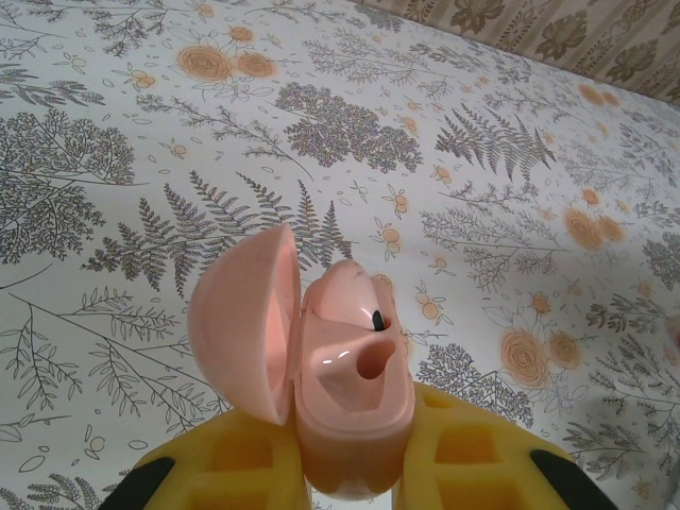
true width of the salmon-pink charging case (metres): 0.044
the salmon-pink charging case camera depth (metres): 0.077
